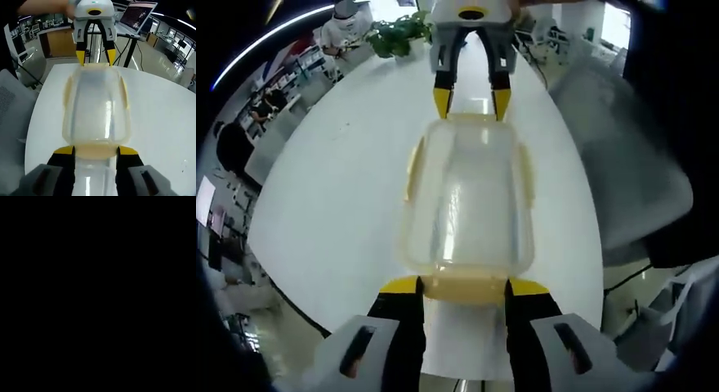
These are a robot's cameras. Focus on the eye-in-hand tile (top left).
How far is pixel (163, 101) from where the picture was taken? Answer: approximately 29.8 cm
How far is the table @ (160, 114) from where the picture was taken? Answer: approximately 26.0 cm
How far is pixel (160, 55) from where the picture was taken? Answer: approximately 276.6 cm
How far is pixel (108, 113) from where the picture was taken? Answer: approximately 18.8 cm
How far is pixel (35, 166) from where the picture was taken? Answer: approximately 12.9 cm
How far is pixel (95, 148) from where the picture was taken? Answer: approximately 10.5 cm
